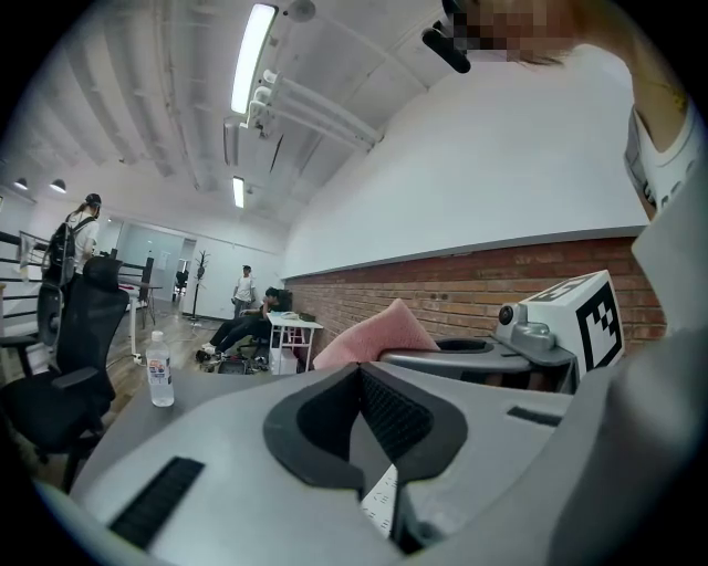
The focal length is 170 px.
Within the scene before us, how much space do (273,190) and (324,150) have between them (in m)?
1.763

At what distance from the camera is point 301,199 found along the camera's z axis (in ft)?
11.500

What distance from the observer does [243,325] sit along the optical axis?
2.257m

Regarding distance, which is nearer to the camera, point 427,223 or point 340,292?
point 427,223

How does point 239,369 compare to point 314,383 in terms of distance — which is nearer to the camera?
point 314,383

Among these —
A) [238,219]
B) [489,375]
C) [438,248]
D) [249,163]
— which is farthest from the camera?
[238,219]

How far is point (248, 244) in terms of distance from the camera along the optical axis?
4215 millimetres

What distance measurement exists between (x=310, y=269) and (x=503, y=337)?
8.125 feet

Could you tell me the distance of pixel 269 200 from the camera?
12.095 feet

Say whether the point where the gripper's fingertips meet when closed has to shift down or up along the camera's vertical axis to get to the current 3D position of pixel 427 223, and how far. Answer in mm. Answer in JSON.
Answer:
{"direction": "up", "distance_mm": 375}

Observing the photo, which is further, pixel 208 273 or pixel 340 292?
pixel 208 273

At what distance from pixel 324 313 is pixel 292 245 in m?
2.564

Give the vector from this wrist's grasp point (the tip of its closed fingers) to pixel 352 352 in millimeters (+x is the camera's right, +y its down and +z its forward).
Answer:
(-9, 7, 22)

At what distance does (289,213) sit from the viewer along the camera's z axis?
4227mm

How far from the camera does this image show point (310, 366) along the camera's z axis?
202.0 cm

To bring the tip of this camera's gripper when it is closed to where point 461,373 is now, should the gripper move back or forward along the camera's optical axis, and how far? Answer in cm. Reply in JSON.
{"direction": "back", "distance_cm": 2.6}

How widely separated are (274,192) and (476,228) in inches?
156.11

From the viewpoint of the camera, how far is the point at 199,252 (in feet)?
11.445

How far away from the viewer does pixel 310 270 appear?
2441mm

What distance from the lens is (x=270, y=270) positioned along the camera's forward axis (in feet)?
14.863

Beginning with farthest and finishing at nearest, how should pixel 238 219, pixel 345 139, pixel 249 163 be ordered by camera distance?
pixel 238 219 > pixel 249 163 > pixel 345 139

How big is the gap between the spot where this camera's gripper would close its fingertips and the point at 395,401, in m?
0.043

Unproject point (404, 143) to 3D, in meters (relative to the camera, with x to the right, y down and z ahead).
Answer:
(0.430, -1.174, 1.161)

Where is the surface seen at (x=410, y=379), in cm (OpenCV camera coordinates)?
(3.0, 5.2, 7.7)

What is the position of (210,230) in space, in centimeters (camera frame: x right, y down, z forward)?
(-390.8, -135.3, 363.7)

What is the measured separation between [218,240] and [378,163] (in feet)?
15.016

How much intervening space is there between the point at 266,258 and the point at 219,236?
57.51 inches
